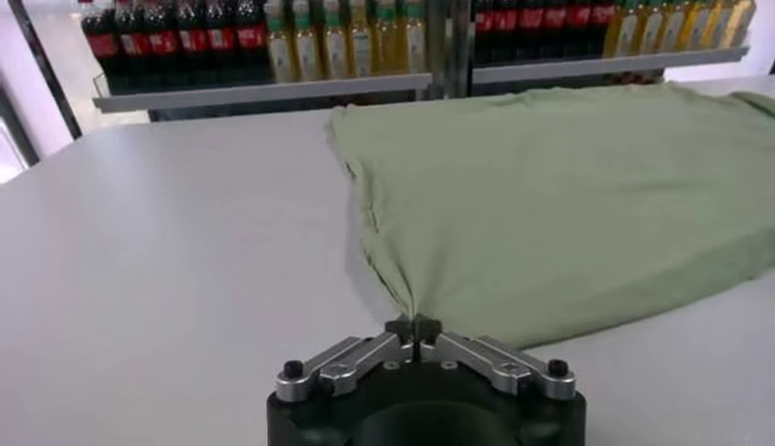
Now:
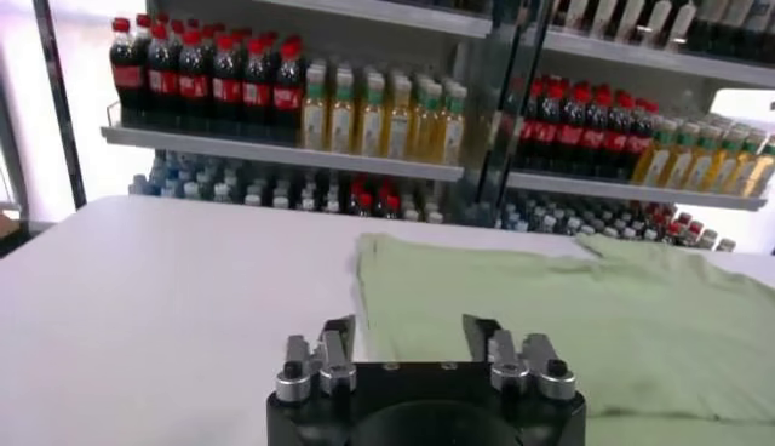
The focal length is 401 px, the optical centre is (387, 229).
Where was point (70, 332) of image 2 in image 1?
[83, 200]
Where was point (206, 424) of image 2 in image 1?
[183, 229]
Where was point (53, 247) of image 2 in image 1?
[62, 162]
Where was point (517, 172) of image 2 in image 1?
[485, 67]
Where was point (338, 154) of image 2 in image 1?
[311, 82]
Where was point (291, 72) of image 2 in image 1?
[249, 10]
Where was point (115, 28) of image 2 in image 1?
[80, 1]
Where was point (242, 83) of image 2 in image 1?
[207, 30]
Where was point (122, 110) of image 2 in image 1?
[108, 80]
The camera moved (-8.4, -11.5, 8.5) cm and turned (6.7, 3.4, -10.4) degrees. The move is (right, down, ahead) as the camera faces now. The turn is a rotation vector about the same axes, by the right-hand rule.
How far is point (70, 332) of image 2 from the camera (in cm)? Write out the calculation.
Match in image 1: (83, 200)
Lens distortion: small
With the camera's turn undone = (83, 200) rotated by (-6.7, -3.4, 10.4) degrees = (54, 188)
Parallax in y = 188 - 332 = -144 px
Pixels from centre = 188 - 229 = -41 px
Depth = (focal length * move down - pixels from centre * move ahead) / parallax = (401 * (-11.5) - (-41) * 8.5) / (-144) = (-4611.5 - (-348.5)) / (-144) = -4263 / (-144) = 29.6 cm
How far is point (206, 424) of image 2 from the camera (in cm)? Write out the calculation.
Match in image 1: (183, 229)
Lens distortion: small
With the camera's turn undone = (183, 229) rotated by (-6.7, -3.4, 10.4) degrees = (151, 236)
Parallax in y = 236 - 424 = -188 px
Pixels from centre = 236 - 229 = 7 px
Depth = (focal length * move down - pixels from centre * move ahead) / parallax = (401 * (-11.5) - 7 * 8.5) / (-188) = (-4611.5 - 59.5) / (-188) = -4671 / (-188) = 24.8 cm
